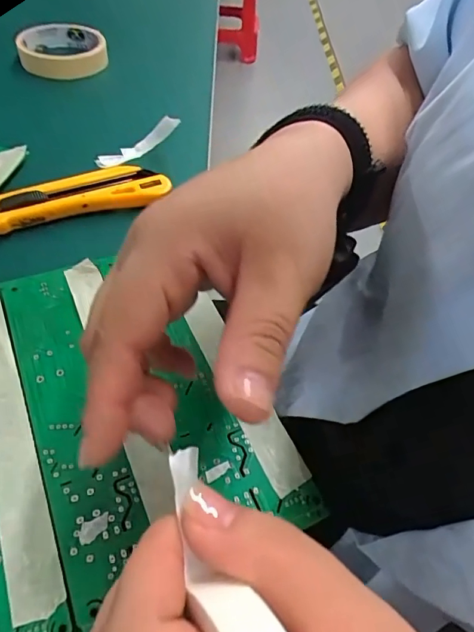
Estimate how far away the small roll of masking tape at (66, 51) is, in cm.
49.3
